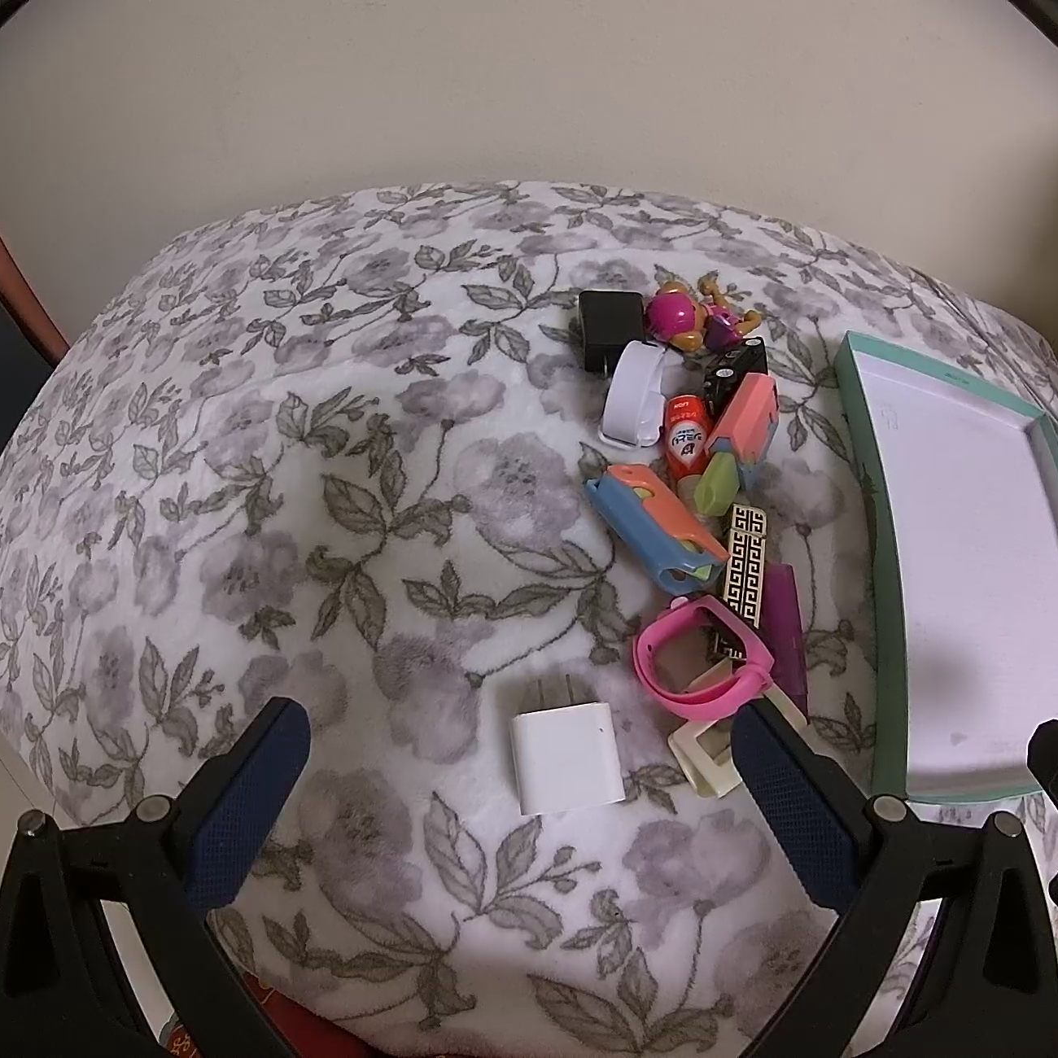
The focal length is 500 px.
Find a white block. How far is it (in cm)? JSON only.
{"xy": [566, 751], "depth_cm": 18.7}
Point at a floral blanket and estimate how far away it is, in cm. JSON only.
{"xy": [304, 468], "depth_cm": 29.2}
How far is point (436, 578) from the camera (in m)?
0.25
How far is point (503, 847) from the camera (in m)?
0.20
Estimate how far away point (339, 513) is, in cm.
27.4
